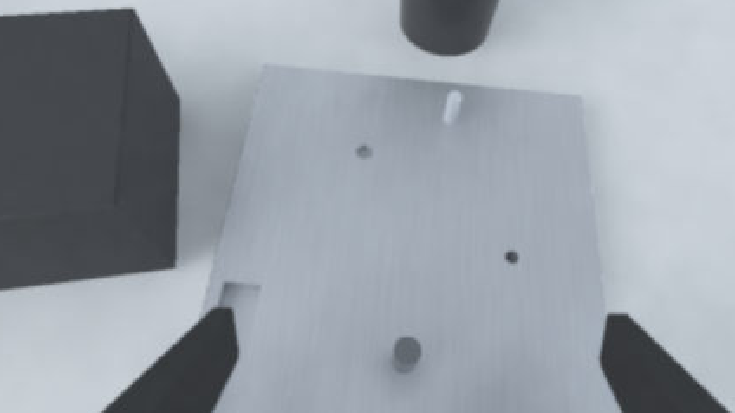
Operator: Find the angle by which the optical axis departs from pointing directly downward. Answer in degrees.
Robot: 28
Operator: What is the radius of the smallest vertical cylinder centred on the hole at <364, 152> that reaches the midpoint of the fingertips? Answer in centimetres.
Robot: 8.4
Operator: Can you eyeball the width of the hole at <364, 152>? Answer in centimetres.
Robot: 0.7
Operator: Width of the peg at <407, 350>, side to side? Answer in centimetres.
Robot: 0.9
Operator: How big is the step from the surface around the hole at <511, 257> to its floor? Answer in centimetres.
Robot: 0.8
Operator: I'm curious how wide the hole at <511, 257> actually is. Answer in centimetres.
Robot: 0.5
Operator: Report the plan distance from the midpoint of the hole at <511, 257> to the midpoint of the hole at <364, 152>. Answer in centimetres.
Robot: 7.2
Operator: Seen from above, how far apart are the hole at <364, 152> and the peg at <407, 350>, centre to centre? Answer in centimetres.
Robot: 8.5
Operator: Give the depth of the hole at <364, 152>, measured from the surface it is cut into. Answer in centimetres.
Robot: 0.4
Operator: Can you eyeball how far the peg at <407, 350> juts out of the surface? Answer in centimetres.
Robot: 1.6
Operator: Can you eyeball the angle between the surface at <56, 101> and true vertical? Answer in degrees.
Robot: 90
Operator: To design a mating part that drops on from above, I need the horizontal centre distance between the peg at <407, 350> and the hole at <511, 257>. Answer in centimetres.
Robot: 5.6
